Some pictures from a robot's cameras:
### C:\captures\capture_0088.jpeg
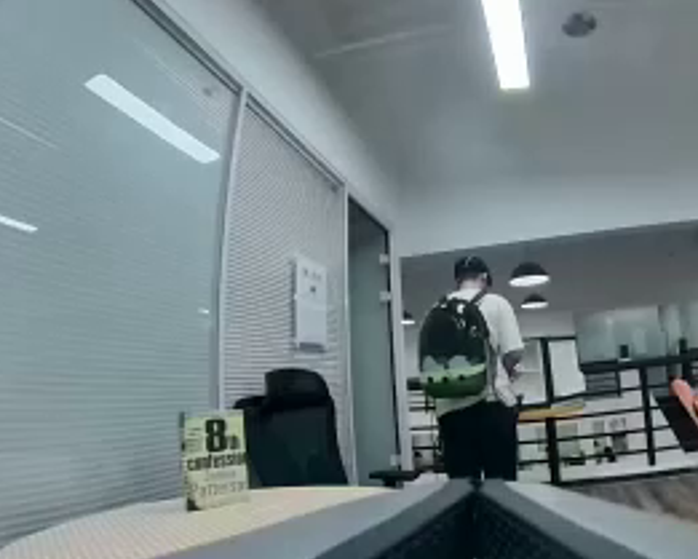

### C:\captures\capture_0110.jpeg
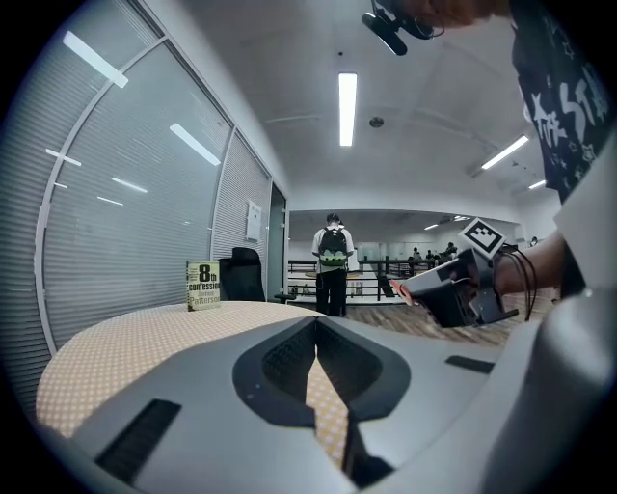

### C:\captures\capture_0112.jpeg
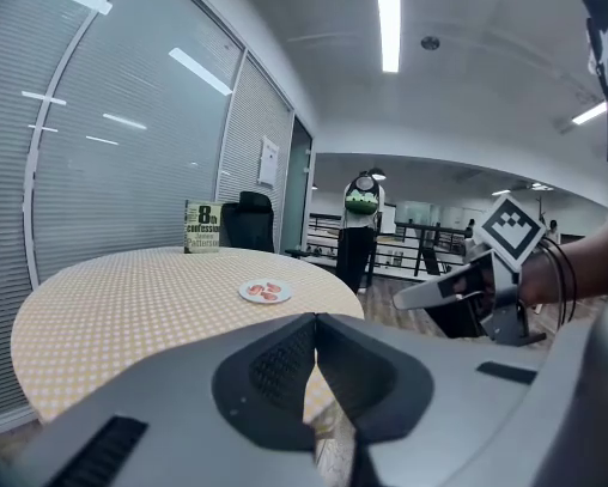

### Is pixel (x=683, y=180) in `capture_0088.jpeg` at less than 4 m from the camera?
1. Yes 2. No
1

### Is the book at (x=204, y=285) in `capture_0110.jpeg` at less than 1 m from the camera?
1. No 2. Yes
2

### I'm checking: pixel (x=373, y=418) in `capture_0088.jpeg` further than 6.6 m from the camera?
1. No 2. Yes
1

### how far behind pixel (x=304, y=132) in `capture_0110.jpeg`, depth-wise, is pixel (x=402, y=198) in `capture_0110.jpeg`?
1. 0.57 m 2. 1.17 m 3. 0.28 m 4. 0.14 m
1

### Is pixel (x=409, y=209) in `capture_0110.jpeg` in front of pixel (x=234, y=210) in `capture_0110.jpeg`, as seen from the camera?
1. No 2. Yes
1

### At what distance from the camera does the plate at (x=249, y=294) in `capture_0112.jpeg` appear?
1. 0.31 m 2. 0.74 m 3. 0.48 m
3

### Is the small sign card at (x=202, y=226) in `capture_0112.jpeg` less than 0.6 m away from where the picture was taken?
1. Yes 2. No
2

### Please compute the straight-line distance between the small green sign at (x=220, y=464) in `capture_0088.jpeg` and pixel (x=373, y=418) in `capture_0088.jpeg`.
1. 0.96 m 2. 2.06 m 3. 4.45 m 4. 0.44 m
2

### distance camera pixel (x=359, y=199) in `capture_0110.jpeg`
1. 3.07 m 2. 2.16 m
1

